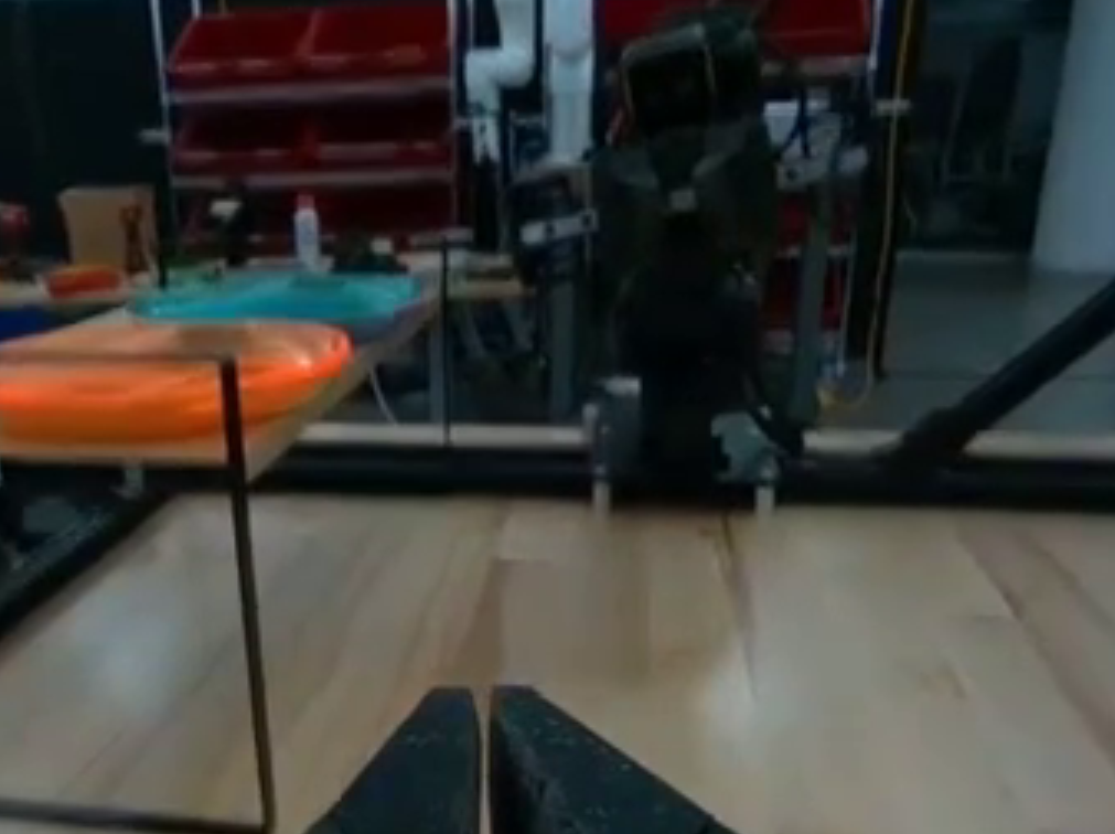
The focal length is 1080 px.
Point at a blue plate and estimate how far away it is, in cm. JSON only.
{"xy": [352, 302], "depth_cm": 55.4}
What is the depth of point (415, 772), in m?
0.08
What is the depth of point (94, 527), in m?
0.69
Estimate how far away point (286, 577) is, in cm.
63.6
